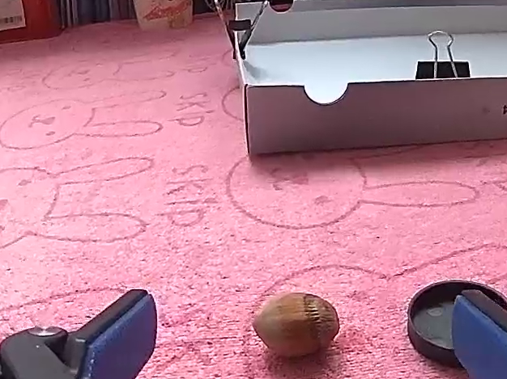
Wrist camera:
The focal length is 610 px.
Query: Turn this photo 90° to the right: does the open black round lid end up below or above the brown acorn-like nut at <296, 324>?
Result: Below.
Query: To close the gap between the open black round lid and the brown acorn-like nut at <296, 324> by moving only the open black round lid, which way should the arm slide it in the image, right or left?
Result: Left.
